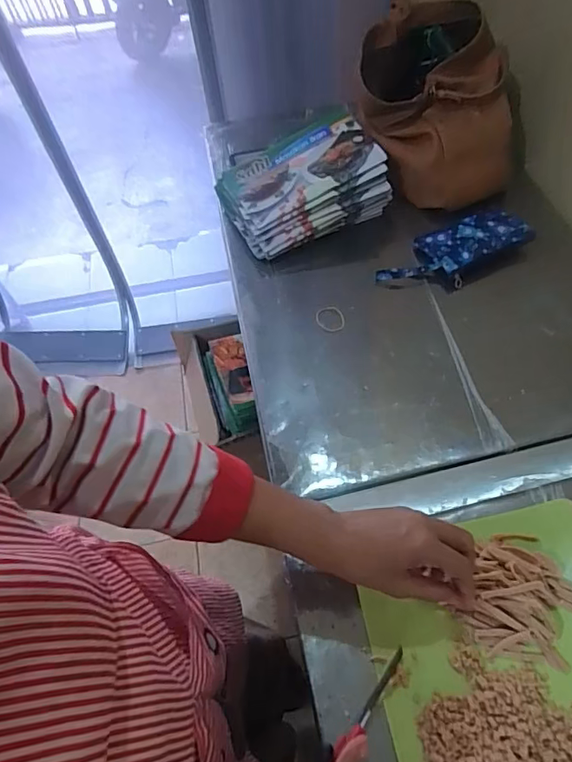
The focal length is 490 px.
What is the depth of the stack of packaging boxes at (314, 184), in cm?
90.0
